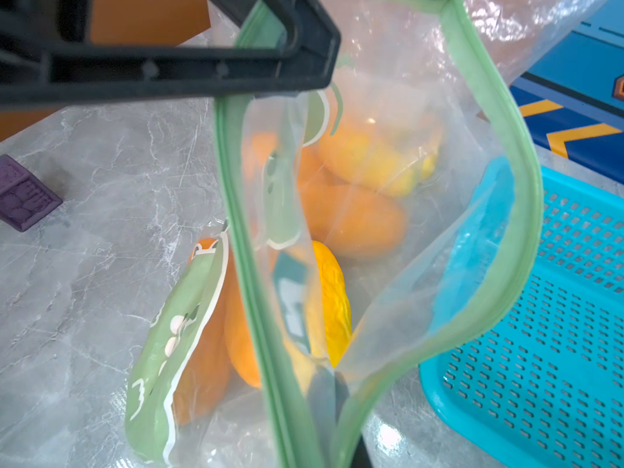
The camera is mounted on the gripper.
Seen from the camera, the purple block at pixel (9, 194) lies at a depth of 0.363 meters.
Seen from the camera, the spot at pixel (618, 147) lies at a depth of 0.418 meters.
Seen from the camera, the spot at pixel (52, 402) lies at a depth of 0.303 meters.
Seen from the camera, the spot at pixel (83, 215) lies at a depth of 0.404 meters.
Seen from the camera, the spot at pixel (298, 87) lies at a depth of 0.079 meters.
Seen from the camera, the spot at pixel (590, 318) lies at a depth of 0.325 meters.
